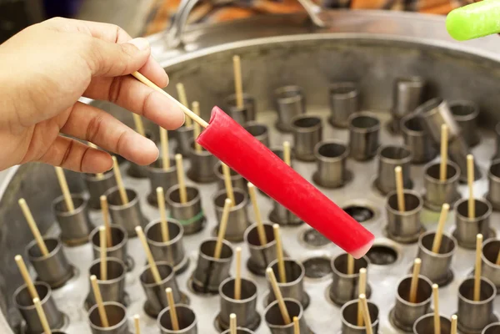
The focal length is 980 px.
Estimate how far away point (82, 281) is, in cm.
79.0
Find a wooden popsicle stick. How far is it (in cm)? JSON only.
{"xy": [171, 98], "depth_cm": 62.0}
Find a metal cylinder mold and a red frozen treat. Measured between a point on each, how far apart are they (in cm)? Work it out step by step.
Metal cylinder mold: pixel (455, 139), depth ≈ 85.2 cm
Red frozen treat: pixel (282, 182), depth ≈ 57.8 cm
Difference in the image plane ≈ 16.3 cm
Depth difference = 85.2 − 57.8 = 27.4 cm
Straight-line distance = √(difference in the image plane² + depth difference²) = √(16.3² + 27.4²) = 31.9 cm
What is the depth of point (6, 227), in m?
0.763
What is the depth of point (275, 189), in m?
0.580
